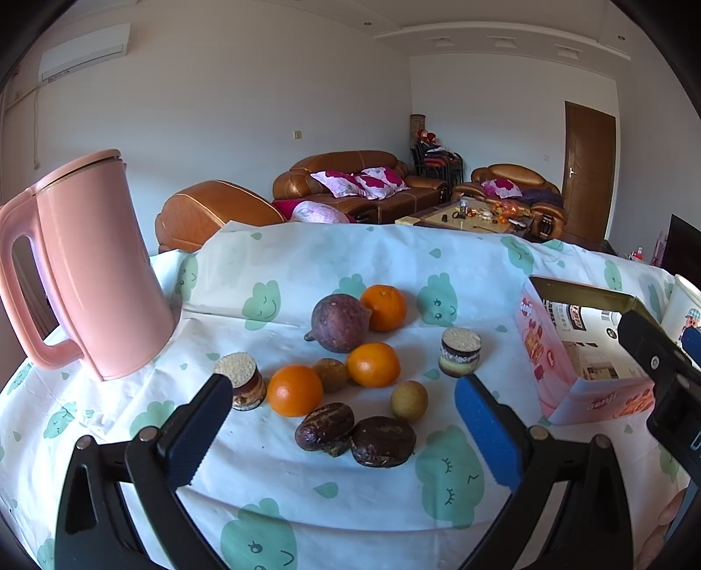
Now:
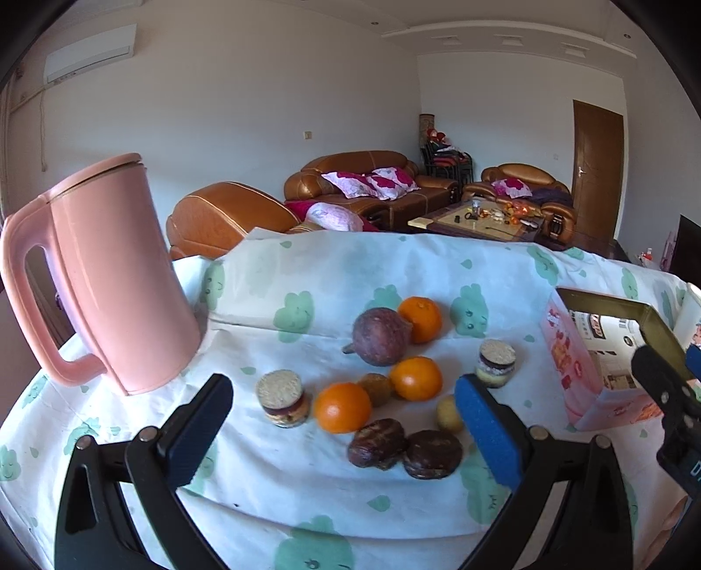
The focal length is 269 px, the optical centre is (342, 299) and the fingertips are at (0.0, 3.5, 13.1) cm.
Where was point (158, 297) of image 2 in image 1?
[135, 291]
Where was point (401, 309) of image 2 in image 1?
[364, 297]
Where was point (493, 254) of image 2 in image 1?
[464, 243]
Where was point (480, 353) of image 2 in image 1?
[442, 340]
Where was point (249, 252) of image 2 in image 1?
[223, 244]
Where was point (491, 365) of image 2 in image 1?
[453, 352]
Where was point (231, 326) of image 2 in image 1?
[202, 315]
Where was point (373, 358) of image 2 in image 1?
[330, 344]
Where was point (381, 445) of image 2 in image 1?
[324, 427]
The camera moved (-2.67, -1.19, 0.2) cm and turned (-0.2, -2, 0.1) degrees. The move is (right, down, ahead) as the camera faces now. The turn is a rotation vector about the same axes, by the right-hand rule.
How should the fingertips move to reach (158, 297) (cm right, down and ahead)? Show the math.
Same point in image 1: (135, 291)
Lens distortion: too large to triangulate
Depth ≈ 21.0 cm
Right of the camera ≈ -17.4 cm
Down from the camera ≈ -0.2 cm
Offset = (right, down, depth) − fingertips = (-17.4, -0.2, 21.0) − (0.0, 3.5, 13.1) = (-17.4, -3.7, 7.9) cm
Between the fingers? no
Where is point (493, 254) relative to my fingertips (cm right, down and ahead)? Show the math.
Same point in image 1: (464, 243)
Lens distortion: too large to triangulate
Depth ≈ 27.4 cm
Right of the camera ≈ 17.5 cm
Down from the camera ≈ -5.3 cm
Offset = (right, down, depth) − fingertips = (17.5, -5.3, 27.4) − (0.0, 3.5, 13.1) = (17.5, -8.8, 14.3) cm
Between the fingers? no
